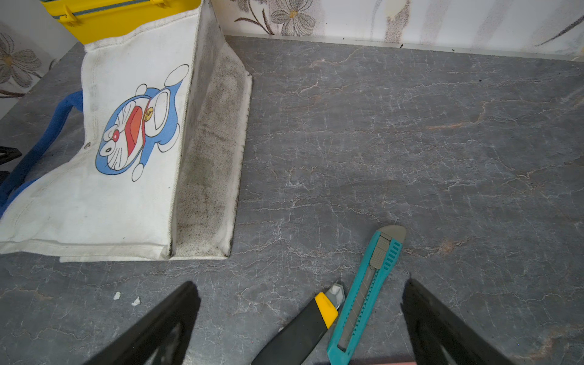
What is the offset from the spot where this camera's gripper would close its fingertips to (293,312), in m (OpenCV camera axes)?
(-0.004, 0.097, 0.145)

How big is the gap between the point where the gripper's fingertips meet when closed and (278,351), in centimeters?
17.3

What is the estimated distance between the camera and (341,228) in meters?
0.273

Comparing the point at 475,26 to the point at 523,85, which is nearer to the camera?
the point at 523,85

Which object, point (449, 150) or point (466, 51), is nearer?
point (449, 150)

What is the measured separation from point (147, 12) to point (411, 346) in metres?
0.559

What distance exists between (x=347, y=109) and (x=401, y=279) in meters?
0.249

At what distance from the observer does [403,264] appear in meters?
0.249

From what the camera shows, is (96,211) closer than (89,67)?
Yes

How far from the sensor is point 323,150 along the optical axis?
1.063ft

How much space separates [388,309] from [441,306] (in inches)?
7.51

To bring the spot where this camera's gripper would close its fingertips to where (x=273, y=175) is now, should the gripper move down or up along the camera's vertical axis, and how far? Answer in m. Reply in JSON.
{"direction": "up", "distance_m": 0.054}

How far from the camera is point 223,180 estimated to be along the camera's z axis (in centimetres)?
28.8

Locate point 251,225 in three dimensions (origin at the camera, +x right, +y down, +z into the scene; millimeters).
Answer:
(-63, 62, 286)

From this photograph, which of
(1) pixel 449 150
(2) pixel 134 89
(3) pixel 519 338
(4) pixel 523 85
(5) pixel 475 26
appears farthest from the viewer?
(5) pixel 475 26

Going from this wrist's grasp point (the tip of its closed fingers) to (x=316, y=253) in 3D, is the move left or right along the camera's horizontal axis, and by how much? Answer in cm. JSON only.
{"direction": "right", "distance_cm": 2.6}

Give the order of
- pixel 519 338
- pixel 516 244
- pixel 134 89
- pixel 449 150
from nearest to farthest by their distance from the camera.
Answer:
pixel 519 338
pixel 516 244
pixel 134 89
pixel 449 150

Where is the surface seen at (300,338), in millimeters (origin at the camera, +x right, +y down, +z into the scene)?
(4, 162, 221)

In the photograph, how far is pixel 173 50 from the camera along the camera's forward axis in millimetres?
269

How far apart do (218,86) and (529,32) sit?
55.9 cm

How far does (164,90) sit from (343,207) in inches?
10.67

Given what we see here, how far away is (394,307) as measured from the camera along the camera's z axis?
0.233 metres

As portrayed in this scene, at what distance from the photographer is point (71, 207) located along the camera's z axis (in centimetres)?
23.7

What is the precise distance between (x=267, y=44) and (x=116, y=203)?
1.285 ft

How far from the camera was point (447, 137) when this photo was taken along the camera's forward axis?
1.028 ft

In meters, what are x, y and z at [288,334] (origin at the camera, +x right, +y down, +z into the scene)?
(-0.008, 0.159, 0.223)

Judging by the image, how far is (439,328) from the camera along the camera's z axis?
2.79 inches
